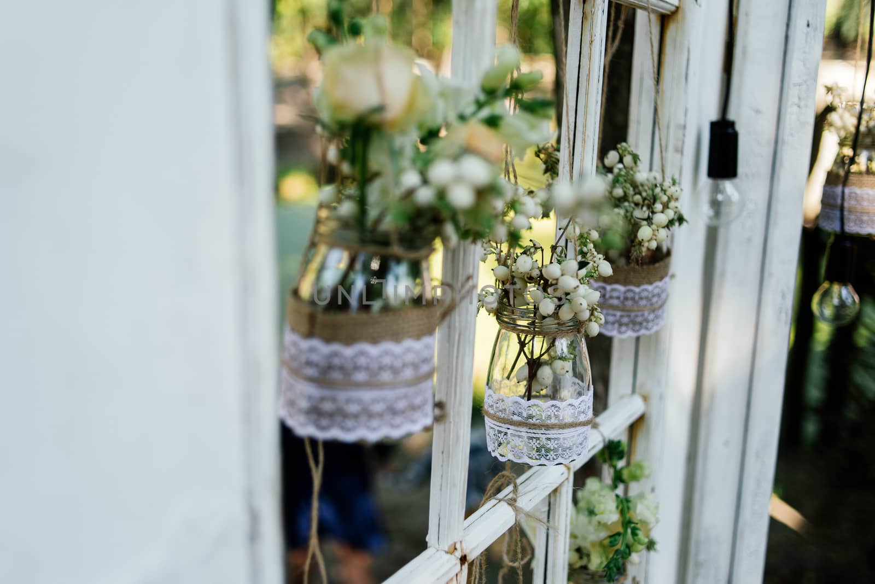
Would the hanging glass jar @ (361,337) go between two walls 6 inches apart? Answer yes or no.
Yes
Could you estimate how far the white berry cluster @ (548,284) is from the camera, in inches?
32.1
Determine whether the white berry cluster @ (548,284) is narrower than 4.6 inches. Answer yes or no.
Yes
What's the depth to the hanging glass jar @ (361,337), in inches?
22.6
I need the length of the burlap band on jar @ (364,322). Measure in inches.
3.5
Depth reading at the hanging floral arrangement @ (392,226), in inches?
22.7
